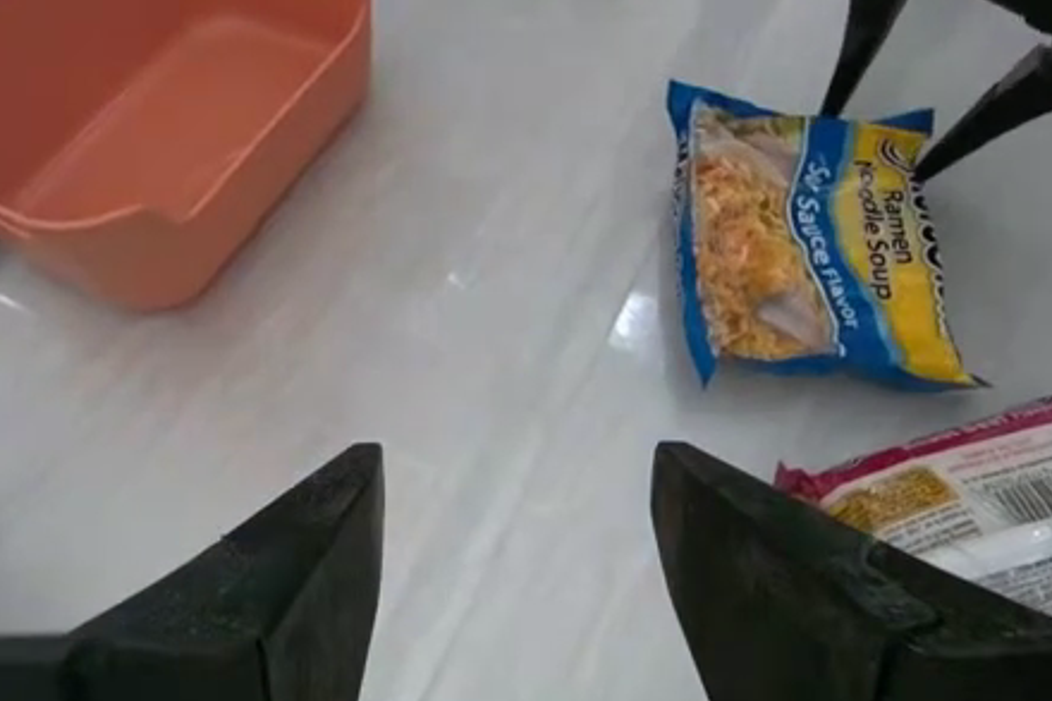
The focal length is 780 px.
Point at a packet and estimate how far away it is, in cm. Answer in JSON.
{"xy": [806, 238], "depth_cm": 29.6}
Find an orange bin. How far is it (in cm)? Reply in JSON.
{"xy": [115, 108], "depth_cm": 39.3}
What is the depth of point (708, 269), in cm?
29.1
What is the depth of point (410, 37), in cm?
41.7
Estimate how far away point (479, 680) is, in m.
0.255
